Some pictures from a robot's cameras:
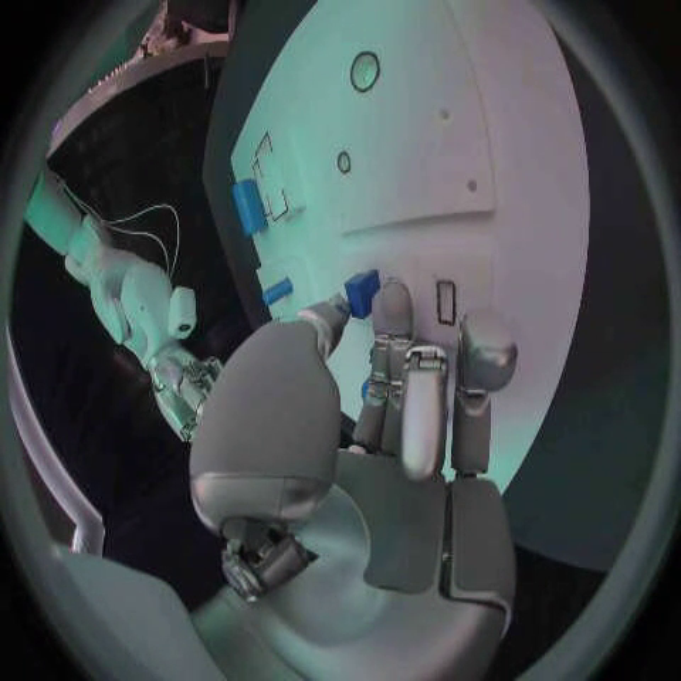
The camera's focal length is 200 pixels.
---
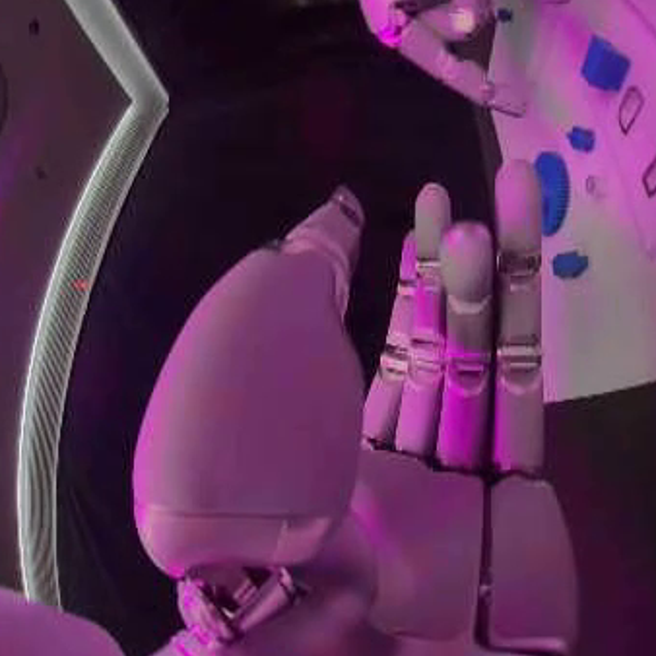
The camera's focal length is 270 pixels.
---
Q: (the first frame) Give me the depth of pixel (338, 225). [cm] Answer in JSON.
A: {"result_cm": 13.9}
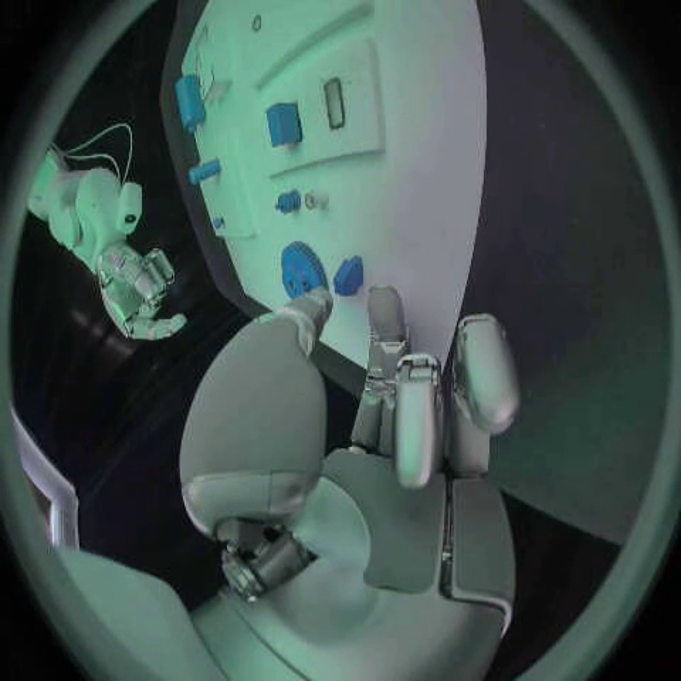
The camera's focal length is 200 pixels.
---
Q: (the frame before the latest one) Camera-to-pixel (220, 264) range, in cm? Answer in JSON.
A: {"result_cm": 80.8}
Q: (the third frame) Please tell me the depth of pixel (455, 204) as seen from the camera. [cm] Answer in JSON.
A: {"result_cm": 7.8}
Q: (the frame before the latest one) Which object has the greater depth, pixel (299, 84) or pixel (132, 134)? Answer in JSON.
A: {"result": "pixel (132, 134)"}
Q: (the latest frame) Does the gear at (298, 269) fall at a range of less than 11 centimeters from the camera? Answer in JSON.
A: {"result": false}
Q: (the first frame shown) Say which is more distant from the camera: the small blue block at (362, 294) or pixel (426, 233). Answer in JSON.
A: {"result": "small blue block at (362, 294)"}
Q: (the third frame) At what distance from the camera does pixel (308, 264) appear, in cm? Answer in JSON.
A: {"result_cm": 16.3}
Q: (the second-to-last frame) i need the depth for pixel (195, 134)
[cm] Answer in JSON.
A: {"result_cm": 106.1}
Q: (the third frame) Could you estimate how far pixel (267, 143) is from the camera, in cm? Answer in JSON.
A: {"result_cm": 11.9}
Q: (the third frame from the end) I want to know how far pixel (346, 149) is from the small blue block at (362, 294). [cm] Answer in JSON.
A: {"result_cm": 8.0}
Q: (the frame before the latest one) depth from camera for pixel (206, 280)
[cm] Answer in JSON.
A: {"result_cm": 80.8}
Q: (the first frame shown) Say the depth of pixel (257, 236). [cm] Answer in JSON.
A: {"result_cm": 26.5}
